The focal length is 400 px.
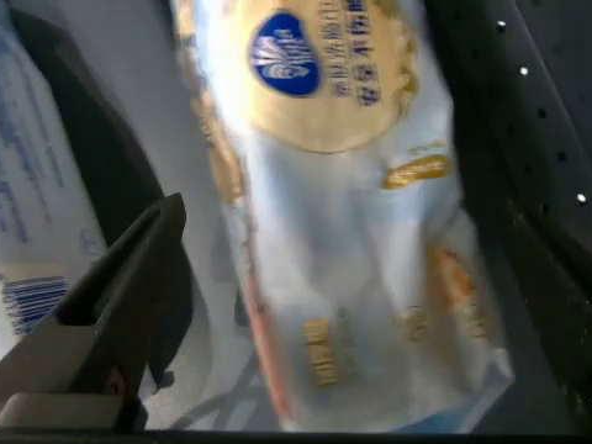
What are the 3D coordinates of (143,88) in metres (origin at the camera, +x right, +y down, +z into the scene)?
(-0.081, -0.071, 0.217)

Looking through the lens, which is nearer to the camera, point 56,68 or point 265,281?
point 265,281

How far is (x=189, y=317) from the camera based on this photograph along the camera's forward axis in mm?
202

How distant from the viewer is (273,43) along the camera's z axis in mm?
120

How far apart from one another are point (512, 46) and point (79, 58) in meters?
0.230

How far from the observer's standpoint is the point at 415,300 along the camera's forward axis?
4.43 inches

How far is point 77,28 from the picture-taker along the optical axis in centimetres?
21.7

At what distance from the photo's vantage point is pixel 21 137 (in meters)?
0.129

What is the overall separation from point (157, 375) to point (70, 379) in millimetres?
138

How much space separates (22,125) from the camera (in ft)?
0.434

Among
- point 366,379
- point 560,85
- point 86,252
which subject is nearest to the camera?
point 366,379

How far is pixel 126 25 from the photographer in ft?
0.725

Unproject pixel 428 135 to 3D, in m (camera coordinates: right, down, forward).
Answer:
(0.041, -0.027, 0.125)

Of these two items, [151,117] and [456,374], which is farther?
[151,117]

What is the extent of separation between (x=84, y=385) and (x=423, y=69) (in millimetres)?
125

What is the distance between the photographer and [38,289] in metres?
0.113

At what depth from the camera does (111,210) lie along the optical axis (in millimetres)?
204

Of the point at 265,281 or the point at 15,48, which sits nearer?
the point at 265,281

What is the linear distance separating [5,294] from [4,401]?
1.86 inches

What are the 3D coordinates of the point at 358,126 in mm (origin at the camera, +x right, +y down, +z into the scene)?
(18, -29, 122)

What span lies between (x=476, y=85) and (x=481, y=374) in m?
0.185

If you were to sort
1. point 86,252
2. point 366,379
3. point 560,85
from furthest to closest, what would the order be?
point 560,85
point 86,252
point 366,379

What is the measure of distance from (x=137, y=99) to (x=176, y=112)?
21mm
